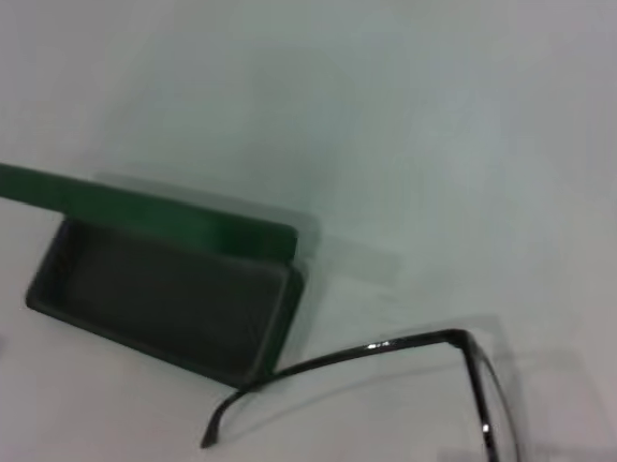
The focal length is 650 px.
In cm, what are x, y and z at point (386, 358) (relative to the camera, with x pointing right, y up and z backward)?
(3.7, -6.0, -30.4)

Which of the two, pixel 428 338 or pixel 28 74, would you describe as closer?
pixel 428 338

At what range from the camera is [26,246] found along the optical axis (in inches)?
16.62

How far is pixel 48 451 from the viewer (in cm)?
35.9

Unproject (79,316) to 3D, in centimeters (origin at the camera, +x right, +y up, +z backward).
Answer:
(-13.0, -4.9, -37.4)

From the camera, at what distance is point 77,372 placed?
0.368 m

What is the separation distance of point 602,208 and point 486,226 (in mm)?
50

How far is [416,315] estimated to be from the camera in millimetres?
298

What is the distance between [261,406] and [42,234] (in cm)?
19.6

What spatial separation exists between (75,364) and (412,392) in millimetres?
193

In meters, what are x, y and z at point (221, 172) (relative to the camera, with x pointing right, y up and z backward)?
(-0.050, 0.034, -0.372)

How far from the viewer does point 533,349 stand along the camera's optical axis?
0.278 m

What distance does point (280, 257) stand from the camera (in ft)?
1.056

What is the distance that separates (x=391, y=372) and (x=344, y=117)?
5.37 inches

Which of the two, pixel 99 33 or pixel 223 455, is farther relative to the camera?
pixel 99 33

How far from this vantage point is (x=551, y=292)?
0.285m

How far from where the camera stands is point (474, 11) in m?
0.343

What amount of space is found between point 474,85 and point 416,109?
31mm

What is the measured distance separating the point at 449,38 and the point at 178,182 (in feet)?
0.566

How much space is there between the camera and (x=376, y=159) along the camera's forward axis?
1.088 feet
